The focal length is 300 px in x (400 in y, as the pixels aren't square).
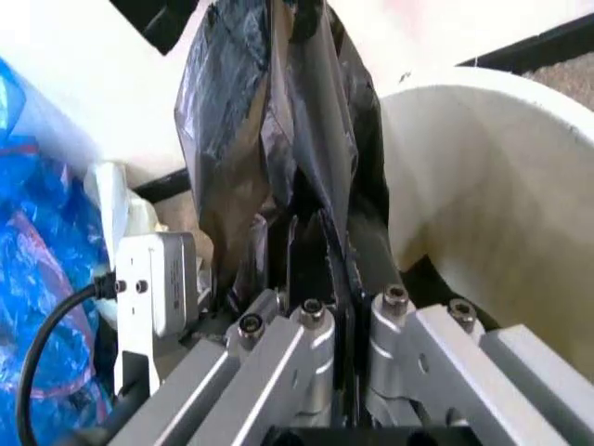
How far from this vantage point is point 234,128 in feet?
0.468

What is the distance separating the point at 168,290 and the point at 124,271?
2.7cm

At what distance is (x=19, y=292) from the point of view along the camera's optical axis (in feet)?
1.540

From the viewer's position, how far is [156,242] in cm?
16.3

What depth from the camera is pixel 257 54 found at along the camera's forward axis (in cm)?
13.3

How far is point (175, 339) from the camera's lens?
6.75 inches

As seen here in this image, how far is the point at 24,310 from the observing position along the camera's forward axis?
475mm

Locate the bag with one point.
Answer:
(269, 122)

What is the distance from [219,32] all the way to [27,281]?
0.530m

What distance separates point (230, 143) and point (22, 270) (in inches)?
20.64

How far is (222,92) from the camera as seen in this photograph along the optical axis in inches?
5.65

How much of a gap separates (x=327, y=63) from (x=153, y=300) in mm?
127

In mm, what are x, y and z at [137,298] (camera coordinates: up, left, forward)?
(-30, 86, 163)

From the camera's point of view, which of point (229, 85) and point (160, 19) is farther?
point (160, 19)

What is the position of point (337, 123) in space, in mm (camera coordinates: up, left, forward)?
(30, -16, 116)

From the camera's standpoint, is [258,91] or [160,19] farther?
[160,19]

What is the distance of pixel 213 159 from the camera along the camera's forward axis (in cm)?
14.9
